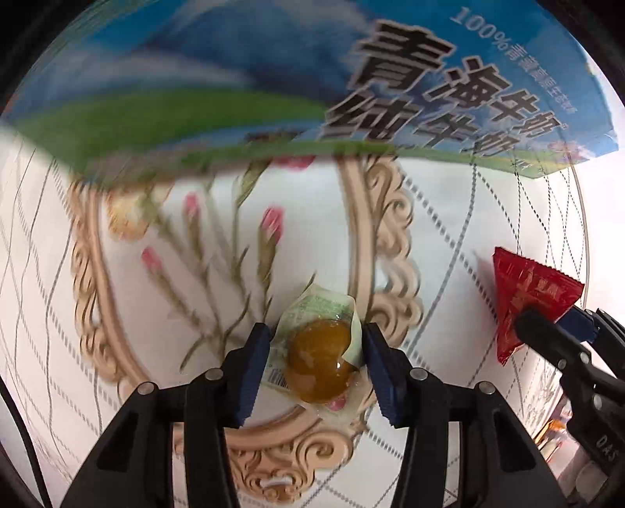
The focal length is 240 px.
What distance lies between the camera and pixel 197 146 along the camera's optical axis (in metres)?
0.076

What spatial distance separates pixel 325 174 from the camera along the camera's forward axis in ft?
0.393

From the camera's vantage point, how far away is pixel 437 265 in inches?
4.88

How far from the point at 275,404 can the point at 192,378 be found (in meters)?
0.050

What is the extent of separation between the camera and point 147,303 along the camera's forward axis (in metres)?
0.105

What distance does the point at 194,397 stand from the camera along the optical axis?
6.5cm

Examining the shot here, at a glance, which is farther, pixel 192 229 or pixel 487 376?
pixel 487 376

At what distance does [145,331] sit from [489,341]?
0.706 feet

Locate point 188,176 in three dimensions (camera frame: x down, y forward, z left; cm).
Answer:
(-4.6, 10.4, 6.5)

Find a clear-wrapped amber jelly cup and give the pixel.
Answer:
(318, 363)

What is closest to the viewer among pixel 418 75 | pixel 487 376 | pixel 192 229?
pixel 418 75

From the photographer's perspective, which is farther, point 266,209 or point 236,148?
point 266,209

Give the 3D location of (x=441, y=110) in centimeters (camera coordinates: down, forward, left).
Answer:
(-5.7, 6.6, -4.6)

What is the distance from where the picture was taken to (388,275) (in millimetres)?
123

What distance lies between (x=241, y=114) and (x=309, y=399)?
0.415ft

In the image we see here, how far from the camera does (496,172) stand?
5.18 inches

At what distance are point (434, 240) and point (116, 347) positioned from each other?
197mm

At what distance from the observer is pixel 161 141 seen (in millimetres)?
64

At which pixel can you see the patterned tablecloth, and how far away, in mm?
(164, 312), 107 mm
